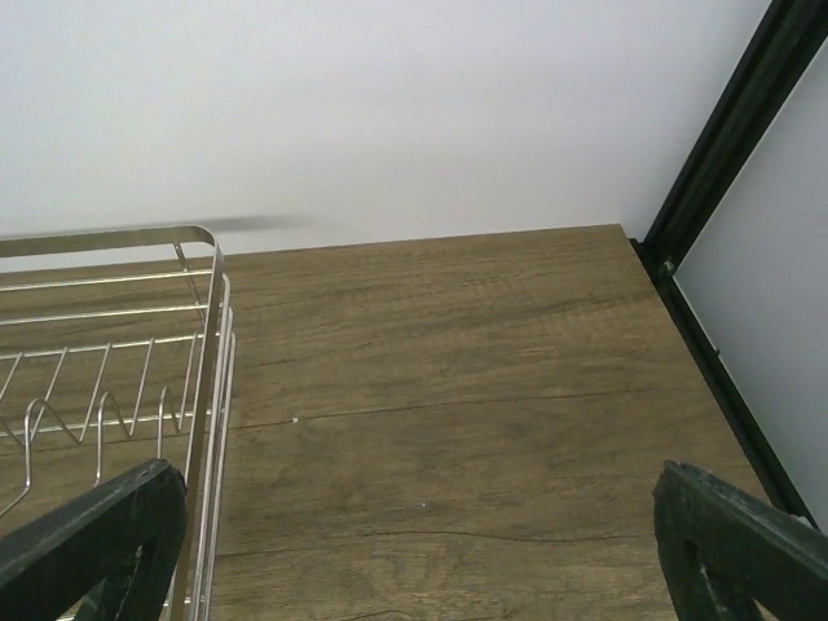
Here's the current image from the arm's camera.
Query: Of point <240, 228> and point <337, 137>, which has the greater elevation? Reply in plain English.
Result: It's point <337, 137>.
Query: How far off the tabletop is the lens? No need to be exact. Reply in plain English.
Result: The camera is at 13 inches.
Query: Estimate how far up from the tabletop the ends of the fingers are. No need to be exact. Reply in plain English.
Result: The tips are 9 inches up.
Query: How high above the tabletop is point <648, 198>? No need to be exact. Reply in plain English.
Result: It's 1 inch up.
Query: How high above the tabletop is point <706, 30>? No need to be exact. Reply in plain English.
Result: Its height is 7 inches.
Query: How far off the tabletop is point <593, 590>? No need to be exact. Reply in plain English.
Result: Its height is 0 inches.
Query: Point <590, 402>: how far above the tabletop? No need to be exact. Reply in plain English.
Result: It's 0 inches up.
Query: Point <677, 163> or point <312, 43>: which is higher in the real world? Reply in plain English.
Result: Point <312, 43> is higher.
